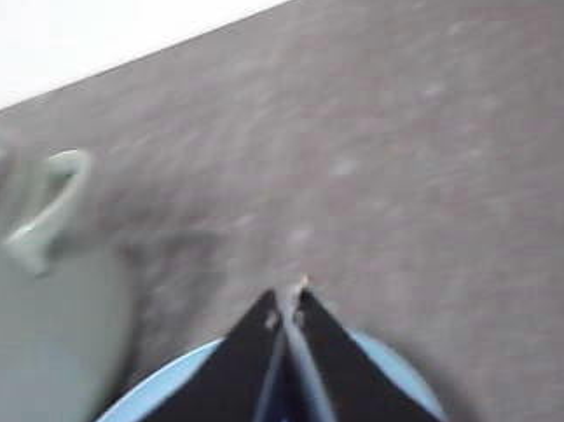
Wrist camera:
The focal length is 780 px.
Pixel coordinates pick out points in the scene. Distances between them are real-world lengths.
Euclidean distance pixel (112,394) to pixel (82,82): 0.557 meters.
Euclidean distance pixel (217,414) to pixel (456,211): 0.356 meters.
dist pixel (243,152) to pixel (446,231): 0.217 meters.
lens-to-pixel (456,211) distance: 0.430 meters.
